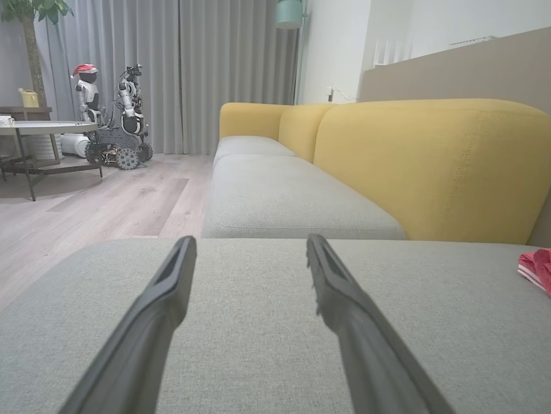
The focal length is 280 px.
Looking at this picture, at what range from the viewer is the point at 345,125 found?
1353 millimetres

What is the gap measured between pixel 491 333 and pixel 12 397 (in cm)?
51.1

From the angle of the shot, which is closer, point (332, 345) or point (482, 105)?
point (332, 345)

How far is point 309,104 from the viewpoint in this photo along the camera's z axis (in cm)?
215.4

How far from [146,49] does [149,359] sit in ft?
13.17

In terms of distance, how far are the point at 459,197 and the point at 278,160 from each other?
3.081ft

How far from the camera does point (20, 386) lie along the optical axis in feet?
0.73

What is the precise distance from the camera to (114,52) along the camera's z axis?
3.19 meters

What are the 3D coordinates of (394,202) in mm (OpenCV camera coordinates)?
(379, -13, 937)

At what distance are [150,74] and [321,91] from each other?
211.9 centimetres

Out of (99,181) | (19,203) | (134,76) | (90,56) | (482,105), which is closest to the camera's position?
(482,105)

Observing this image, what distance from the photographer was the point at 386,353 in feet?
0.20

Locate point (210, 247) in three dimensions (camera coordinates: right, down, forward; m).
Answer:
(-0.119, 0.075, 0.507)

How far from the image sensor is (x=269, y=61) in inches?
139.86

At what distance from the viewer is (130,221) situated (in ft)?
4.89

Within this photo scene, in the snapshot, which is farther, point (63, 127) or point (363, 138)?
point (63, 127)

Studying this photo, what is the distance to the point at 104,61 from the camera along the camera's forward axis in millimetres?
3197

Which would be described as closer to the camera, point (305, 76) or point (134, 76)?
point (134, 76)

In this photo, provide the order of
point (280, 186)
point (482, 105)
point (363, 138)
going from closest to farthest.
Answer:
point (482, 105) → point (280, 186) → point (363, 138)

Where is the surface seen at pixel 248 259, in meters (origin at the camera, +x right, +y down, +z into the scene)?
(-0.046, 0.087, 0.467)

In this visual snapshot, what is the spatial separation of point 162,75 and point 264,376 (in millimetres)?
3829

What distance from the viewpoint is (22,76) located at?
2.56 meters

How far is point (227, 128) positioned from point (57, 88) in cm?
226.5
